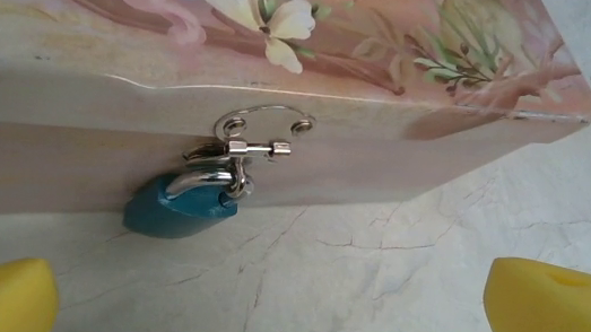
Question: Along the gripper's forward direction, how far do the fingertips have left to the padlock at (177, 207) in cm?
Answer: approximately 3.1 cm

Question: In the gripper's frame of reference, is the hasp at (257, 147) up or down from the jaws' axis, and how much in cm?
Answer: 2.1 cm up

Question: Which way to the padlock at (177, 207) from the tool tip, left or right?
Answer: left

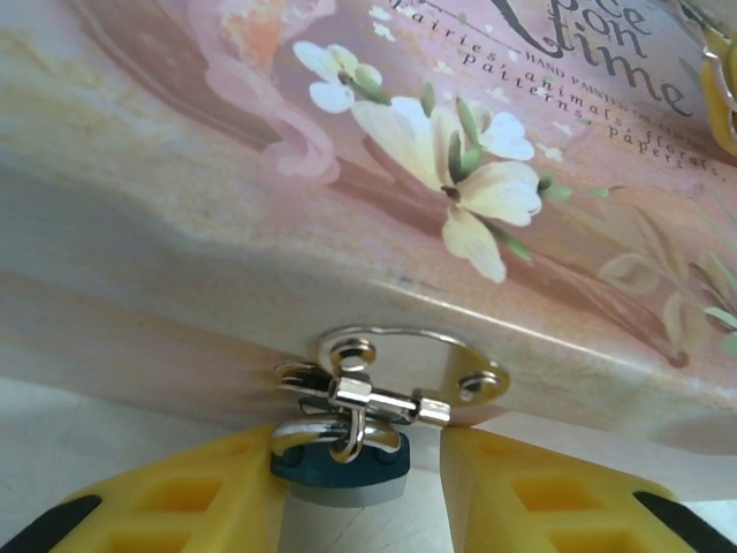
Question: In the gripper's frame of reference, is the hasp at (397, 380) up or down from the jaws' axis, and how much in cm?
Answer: 3.1 cm up

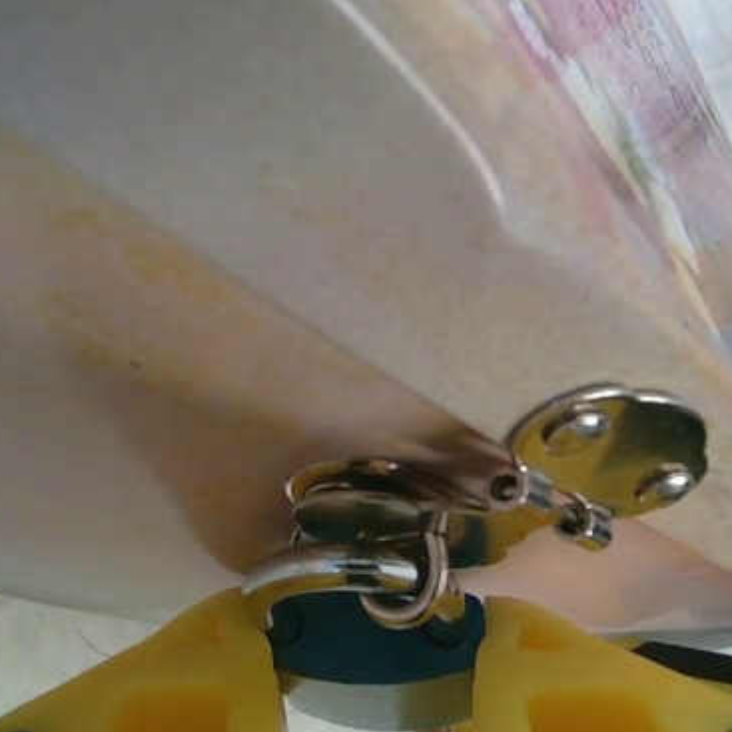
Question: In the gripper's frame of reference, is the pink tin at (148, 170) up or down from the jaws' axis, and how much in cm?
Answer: 6.2 cm up

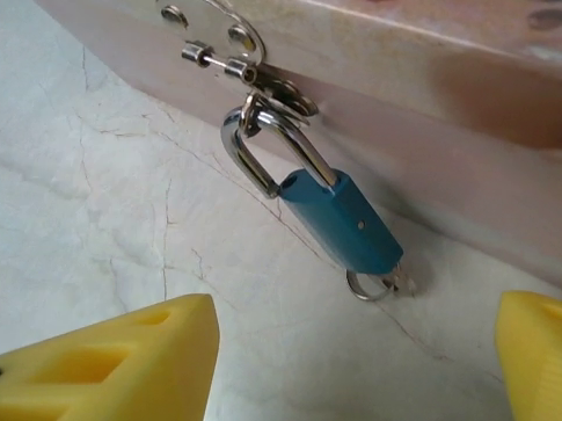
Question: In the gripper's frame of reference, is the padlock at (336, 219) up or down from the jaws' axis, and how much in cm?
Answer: 1.4 cm up

